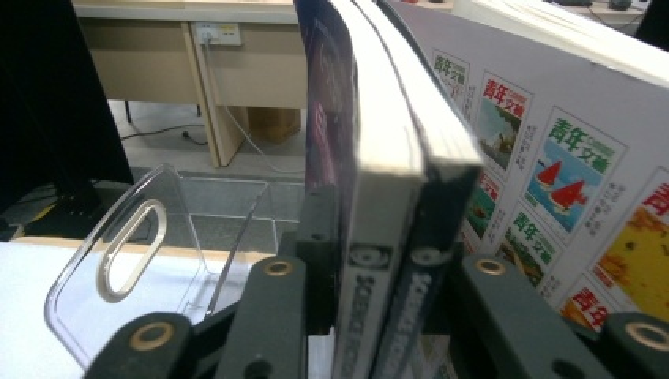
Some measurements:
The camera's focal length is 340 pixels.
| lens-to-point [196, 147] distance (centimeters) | 186 |
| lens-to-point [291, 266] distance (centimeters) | 7 |
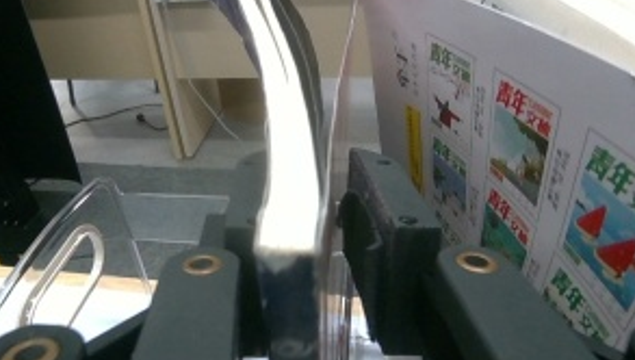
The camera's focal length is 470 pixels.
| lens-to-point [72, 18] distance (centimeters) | 142 |
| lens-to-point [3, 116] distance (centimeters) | 122 |
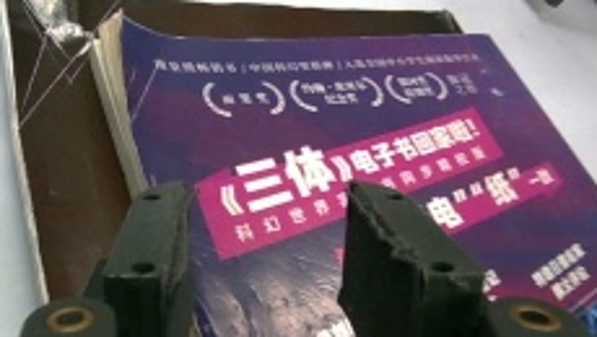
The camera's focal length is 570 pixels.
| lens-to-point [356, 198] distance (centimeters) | 10 |
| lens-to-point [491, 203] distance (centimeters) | 21 |
